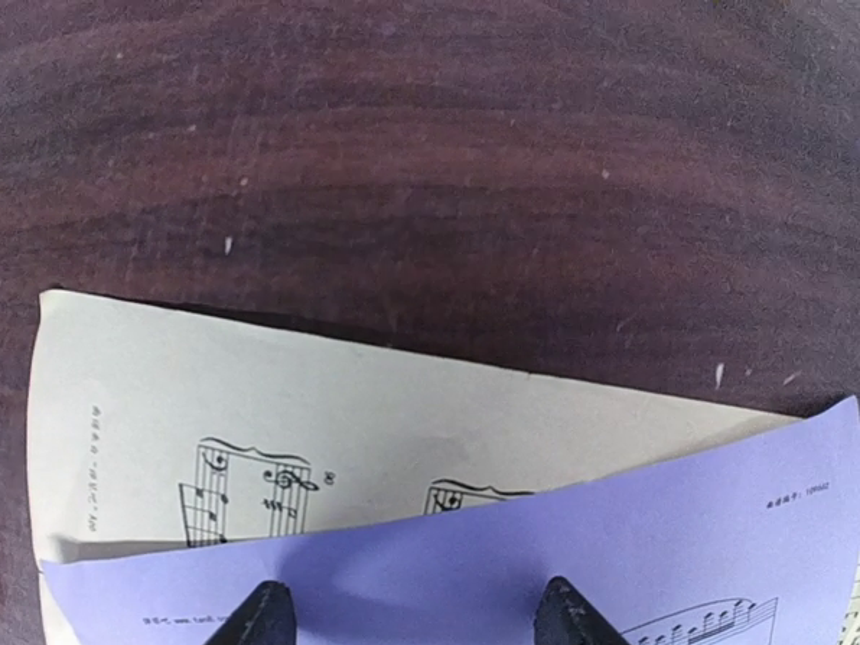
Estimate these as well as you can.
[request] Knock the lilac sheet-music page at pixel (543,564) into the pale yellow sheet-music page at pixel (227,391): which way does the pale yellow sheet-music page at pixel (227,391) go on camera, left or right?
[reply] Left
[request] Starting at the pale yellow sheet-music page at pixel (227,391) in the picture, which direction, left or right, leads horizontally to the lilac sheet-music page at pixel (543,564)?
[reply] Right
